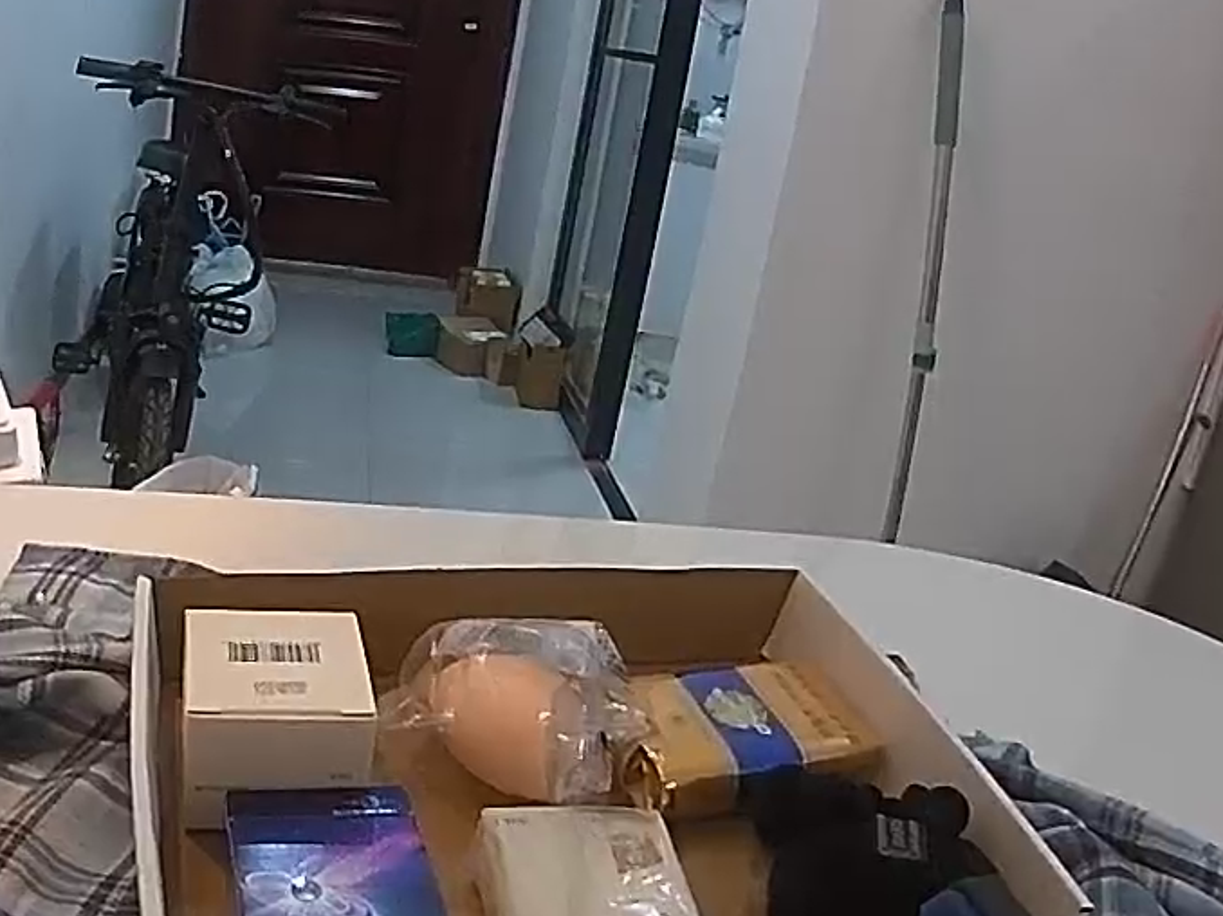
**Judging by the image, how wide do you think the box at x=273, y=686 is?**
The box at x=273, y=686 is roughly 2.0 inches across.

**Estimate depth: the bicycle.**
The bicycle appears at a camera distance of 74.5 inches.

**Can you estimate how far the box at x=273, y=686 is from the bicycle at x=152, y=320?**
The 3D distance between the bicycle at x=152, y=320 and the box at x=273, y=686 comes to 68.4 inches.

